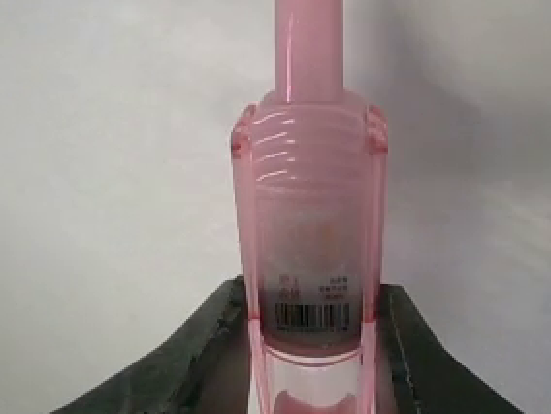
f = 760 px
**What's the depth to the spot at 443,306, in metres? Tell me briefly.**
Approximately 0.178 m.

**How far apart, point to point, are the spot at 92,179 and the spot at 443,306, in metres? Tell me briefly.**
About 0.090 m apart.

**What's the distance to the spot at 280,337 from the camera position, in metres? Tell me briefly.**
Estimated at 0.138 m.

